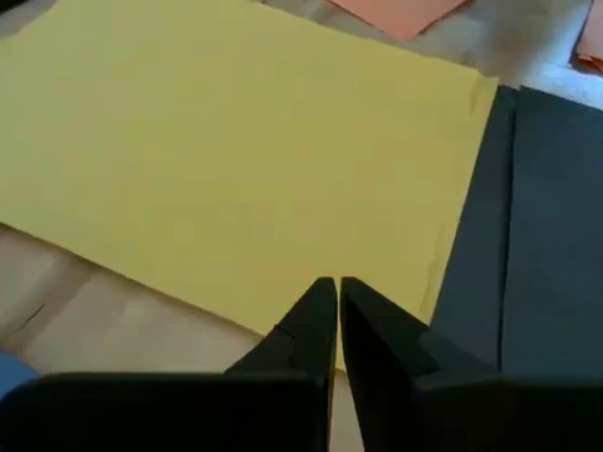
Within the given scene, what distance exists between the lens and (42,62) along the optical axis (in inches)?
10.27

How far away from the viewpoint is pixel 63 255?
7.26 inches

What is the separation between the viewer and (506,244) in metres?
0.21

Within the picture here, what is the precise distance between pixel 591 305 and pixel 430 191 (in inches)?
3.75

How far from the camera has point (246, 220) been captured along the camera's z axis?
20.5 centimetres

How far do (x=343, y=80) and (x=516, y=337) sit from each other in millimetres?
191

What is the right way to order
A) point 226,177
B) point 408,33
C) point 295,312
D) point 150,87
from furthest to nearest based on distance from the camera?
point 408,33 → point 150,87 → point 226,177 → point 295,312

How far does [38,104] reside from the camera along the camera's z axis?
0.24m

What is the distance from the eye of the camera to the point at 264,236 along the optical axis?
0.20 m

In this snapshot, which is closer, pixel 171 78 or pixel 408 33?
pixel 171 78

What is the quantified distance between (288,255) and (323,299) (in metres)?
0.11

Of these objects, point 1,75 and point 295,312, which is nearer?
point 295,312

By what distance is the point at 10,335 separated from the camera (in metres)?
0.16

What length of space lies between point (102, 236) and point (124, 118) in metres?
0.08

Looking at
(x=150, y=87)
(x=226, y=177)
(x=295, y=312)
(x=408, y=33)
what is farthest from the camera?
(x=408, y=33)

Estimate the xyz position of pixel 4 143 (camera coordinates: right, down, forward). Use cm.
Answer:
(-16.2, -4.5, 21.8)

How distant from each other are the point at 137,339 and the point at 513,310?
16.9 cm

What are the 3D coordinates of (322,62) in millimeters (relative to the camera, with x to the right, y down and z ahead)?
(15, -117, 291)

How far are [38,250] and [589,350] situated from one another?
256mm

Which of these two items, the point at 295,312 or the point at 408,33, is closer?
the point at 295,312

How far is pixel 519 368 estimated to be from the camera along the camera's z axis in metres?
0.17

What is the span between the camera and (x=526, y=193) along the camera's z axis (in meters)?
0.23

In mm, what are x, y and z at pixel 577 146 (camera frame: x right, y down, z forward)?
(180, -52, 266)
